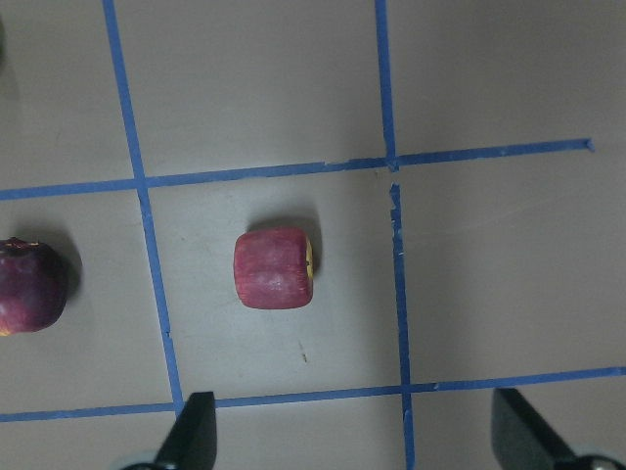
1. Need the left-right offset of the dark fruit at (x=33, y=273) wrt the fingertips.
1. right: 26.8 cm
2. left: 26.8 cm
2.
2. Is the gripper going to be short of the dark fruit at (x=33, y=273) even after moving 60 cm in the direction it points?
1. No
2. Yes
1.
